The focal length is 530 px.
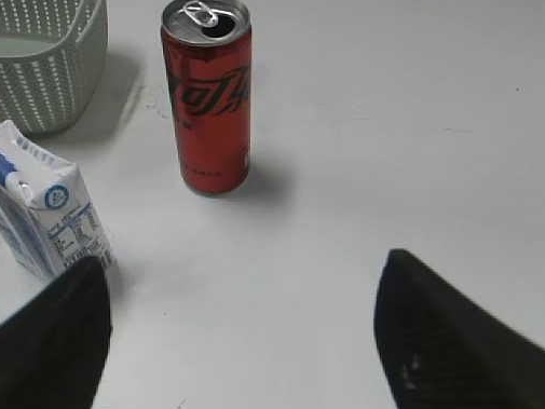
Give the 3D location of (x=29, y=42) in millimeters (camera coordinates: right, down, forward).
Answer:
(-238, -159, 508)

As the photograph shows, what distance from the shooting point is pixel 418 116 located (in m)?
0.466

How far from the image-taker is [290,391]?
1.036 ft

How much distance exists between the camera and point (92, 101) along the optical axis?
0.463 m

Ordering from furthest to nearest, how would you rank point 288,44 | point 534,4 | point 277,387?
point 534,4 → point 288,44 → point 277,387

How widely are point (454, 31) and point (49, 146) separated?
407 millimetres

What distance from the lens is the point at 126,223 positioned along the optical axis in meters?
0.383

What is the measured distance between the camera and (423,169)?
427mm

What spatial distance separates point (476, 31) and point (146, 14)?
0.340 meters

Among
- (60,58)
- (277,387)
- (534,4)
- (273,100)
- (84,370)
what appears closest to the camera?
(84,370)

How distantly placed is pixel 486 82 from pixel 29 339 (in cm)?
49.5

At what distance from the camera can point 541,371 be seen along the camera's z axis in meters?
0.076

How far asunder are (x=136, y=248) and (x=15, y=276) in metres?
0.081

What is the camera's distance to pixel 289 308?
34.8cm

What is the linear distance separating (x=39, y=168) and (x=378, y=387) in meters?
0.229

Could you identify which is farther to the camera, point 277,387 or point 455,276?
point 455,276

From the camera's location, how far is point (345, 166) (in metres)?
0.427

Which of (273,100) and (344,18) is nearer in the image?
(273,100)

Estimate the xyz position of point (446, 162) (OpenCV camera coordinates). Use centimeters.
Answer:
(13.9, -3.4, 43.3)

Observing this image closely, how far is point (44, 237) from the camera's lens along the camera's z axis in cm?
28.6

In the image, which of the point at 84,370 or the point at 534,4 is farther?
the point at 534,4

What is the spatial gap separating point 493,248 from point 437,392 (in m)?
0.316

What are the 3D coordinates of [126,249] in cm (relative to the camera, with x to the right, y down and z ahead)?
(-10.2, 3.2, 37.0)
